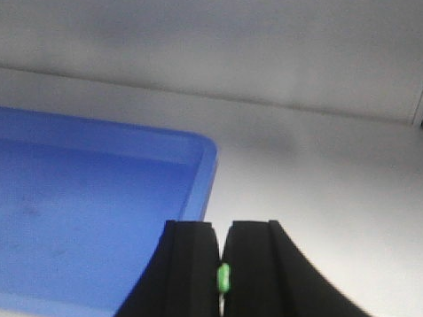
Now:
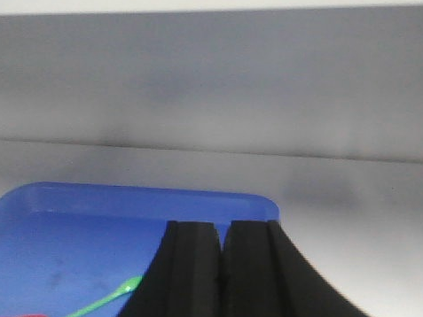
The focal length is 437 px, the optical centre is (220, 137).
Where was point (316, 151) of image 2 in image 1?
[259, 97]
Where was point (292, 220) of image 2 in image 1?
[230, 162]
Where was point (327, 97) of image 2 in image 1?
[275, 43]
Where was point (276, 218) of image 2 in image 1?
[214, 156]
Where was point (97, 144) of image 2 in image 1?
[32, 70]
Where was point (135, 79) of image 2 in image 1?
[77, 3]
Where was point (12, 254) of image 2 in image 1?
out of view
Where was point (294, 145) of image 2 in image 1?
[239, 89]
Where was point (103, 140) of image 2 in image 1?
[39, 66]
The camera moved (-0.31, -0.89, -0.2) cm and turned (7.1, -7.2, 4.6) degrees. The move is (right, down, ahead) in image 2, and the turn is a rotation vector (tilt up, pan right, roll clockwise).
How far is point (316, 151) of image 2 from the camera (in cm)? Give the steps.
Match in image 1: (259, 97)
Lens distortion: small
Without the rotation = (259, 97) rotated by (-7.1, 7.2, -4.6) degrees = (314, 146)
Parallax in y = 146 - 151 = -5 px, too small to triangulate
Depth by eye ≈ 66.4 cm
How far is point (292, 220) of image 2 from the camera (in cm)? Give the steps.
Match in image 1: (230, 162)
Lens distortion: small
Without the rotation = (230, 162) rotated by (-7.1, 7.2, -4.6) degrees = (290, 214)
Parallax in y = 214 - 220 = -6 px, too small to triangulate
Depth by eye ≈ 51.0 cm
